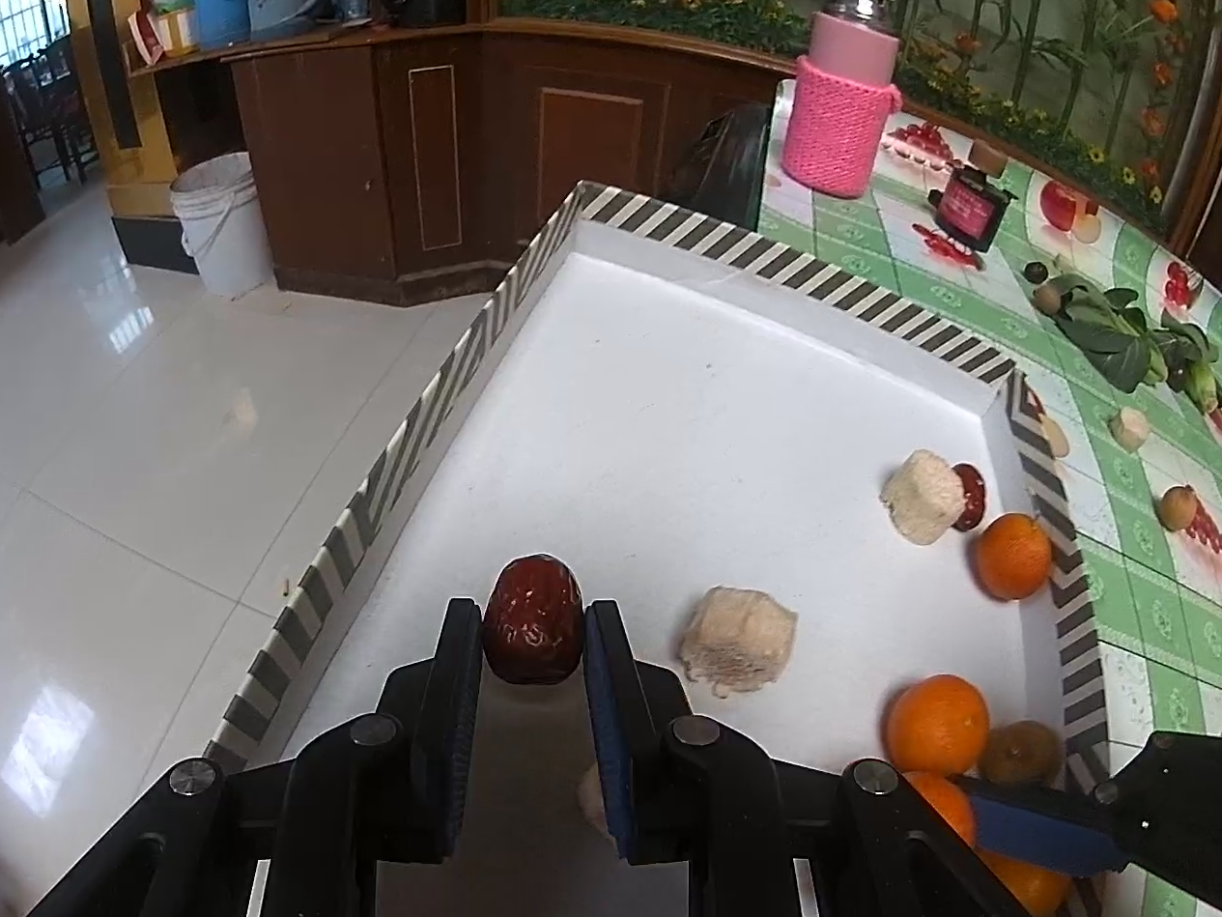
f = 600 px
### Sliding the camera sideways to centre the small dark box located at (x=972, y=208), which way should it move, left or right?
right

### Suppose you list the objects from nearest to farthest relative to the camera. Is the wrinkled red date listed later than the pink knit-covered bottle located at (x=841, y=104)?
no

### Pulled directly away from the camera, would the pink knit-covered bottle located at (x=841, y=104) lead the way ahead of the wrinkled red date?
yes

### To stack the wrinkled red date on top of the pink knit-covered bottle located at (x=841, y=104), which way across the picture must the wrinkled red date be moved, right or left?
right

